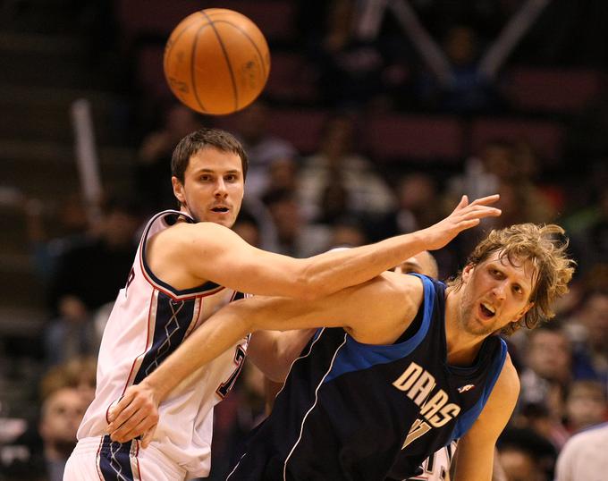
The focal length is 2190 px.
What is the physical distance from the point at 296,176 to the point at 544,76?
523 centimetres

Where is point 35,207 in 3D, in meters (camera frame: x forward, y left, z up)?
(21.05, 2.58, 0.31)

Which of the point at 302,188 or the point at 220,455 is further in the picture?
the point at 302,188

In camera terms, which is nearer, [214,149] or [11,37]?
[214,149]

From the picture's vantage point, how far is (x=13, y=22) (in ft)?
84.6

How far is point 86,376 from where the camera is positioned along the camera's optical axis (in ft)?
48.8

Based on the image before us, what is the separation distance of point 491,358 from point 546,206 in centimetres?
1060

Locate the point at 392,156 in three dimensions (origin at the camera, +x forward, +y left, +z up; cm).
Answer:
(2258, -92, 86)

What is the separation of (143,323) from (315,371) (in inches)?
33.9

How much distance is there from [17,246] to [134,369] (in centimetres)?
1358

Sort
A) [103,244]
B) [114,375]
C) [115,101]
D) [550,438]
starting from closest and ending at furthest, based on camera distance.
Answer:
[114,375]
[550,438]
[103,244]
[115,101]

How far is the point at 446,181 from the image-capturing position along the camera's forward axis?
2150 centimetres

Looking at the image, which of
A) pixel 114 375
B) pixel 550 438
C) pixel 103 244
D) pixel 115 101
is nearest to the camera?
pixel 114 375

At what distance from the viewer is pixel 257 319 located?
8.53m

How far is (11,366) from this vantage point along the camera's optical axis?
1834 centimetres

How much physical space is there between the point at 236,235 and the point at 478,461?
1575mm

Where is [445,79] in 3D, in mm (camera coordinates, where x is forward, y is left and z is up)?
(23562, -1523, 1735)

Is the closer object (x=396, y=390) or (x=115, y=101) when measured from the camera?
(x=396, y=390)

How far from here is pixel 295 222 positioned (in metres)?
18.7

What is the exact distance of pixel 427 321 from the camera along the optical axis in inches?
336

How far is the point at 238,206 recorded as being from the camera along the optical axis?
8.94m

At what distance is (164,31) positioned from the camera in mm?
23562

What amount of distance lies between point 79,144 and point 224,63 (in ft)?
36.3
